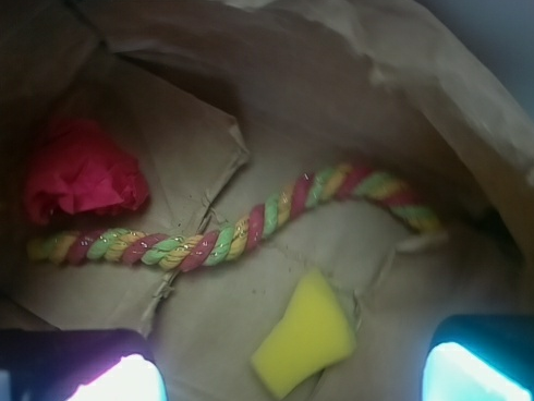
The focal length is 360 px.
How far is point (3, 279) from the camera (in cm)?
19.6
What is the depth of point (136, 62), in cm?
21.0
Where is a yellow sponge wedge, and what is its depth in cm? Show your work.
Location: (305, 333)
Edge pixels: (251, 363), (340, 306)
Size in the image = √((340 − 251)² + (363 − 306)²) = 106 px
Actual size ≈ 5.6 cm
Depth = focal length × actual size ÷ size in the image = 360 × 5.6 ÷ 106 = 19.0 cm
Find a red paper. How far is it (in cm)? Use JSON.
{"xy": [84, 171], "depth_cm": 16.6}
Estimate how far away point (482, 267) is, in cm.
21.5
